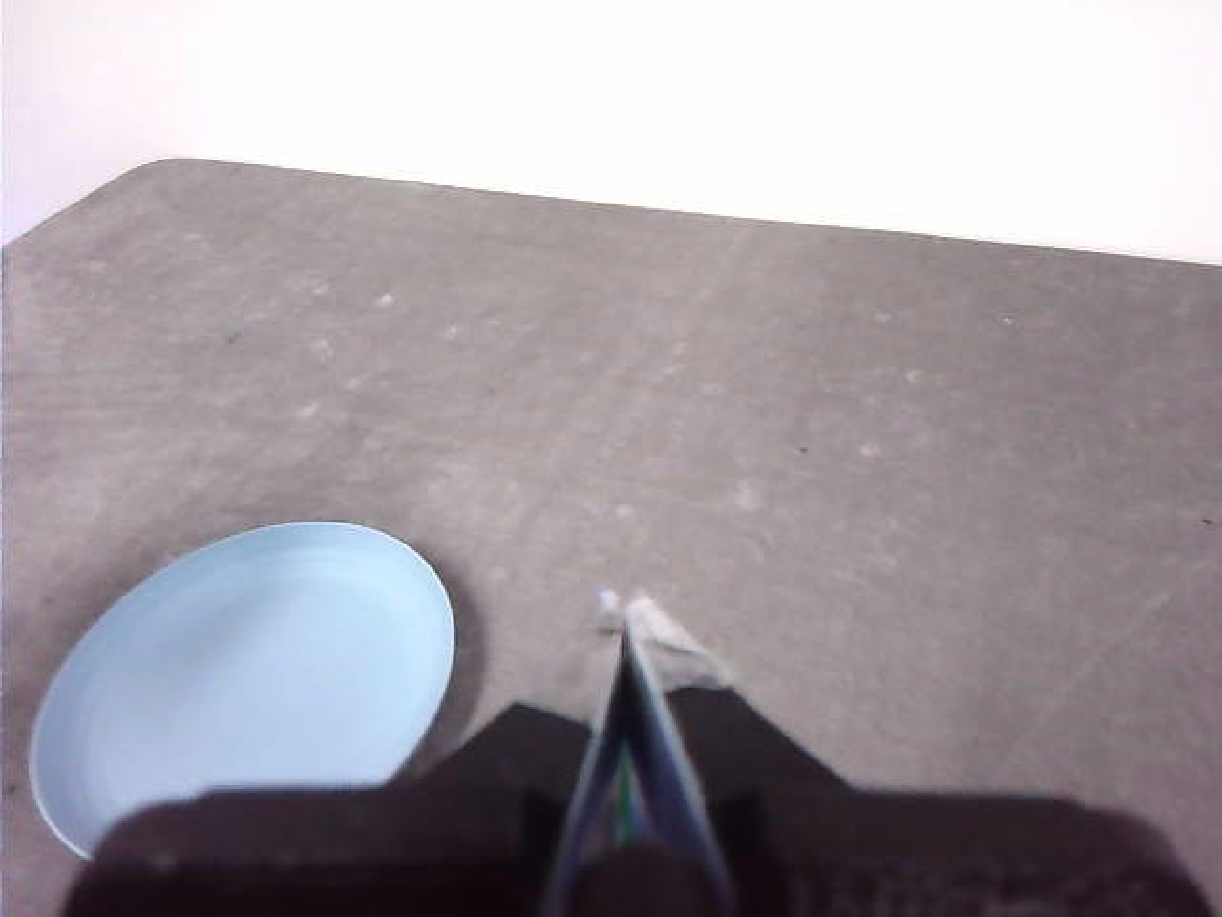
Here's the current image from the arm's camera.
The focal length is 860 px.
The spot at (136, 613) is 2.1 centimetres above the table.
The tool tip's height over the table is 27.1 centimetres.
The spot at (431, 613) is 1.5 centimetres above the table.
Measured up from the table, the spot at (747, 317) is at 0.0 centimetres.
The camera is 38.1 centimetres above the table.
